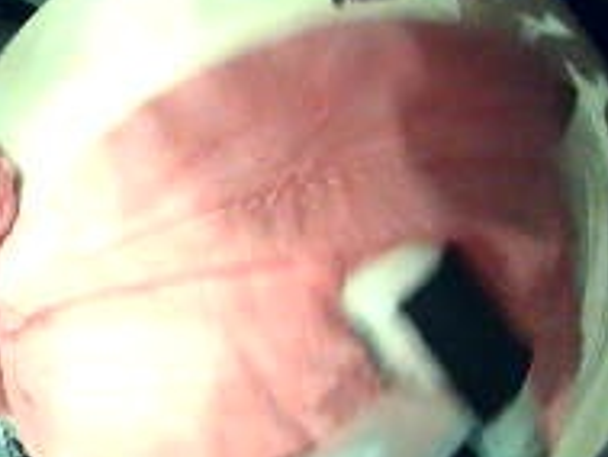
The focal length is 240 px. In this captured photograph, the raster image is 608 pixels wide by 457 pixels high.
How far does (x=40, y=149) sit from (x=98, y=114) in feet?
0.225

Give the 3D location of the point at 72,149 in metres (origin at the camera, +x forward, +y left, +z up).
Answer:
(0.093, 0.120, 0.053)

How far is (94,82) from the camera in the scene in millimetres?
87

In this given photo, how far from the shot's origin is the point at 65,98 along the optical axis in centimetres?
9.1

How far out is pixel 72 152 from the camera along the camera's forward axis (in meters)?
0.093

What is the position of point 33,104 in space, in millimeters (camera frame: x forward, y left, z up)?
(95, 175, 107)

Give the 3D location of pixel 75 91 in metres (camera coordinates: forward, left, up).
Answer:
(0.090, 0.116, 0.088)

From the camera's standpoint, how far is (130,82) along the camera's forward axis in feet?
0.277

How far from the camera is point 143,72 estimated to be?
0.273 ft

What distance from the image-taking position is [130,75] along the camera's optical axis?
8.4 cm

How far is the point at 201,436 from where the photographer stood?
8.2 cm

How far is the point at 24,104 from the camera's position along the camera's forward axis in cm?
9.7

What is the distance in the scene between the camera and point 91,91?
8.8 cm
